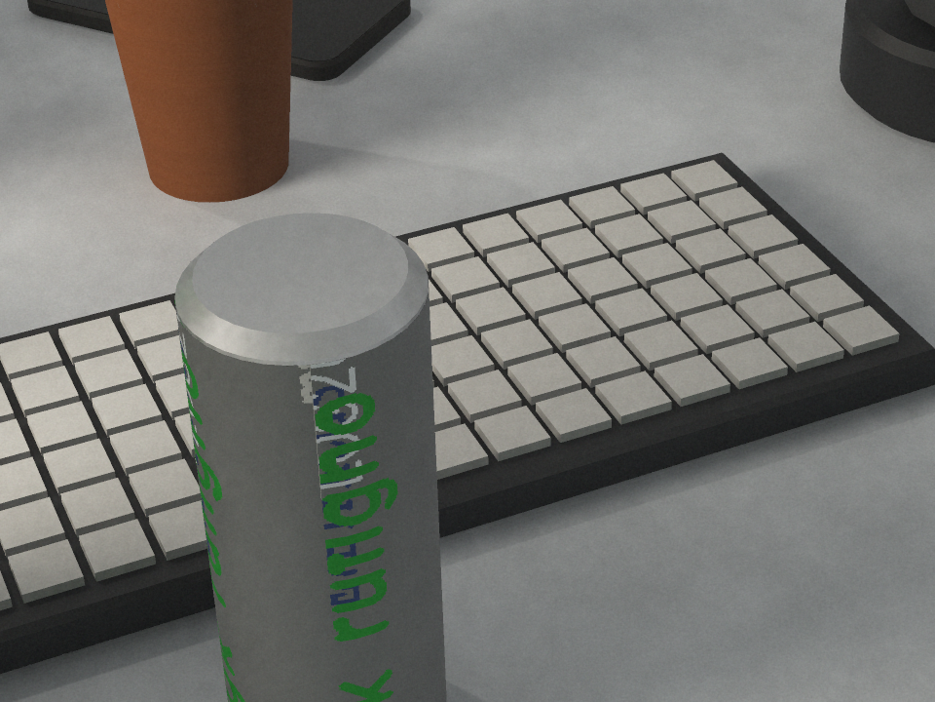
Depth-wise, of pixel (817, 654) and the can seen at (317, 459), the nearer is the can seen at (317, 459).
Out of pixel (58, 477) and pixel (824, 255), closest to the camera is pixel (58, 477).
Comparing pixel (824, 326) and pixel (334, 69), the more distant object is pixel (334, 69).
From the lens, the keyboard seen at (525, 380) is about 585 mm away.
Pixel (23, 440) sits 568 mm from the camera.
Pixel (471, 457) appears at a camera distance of 557 mm.
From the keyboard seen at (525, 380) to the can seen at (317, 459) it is 174 mm.
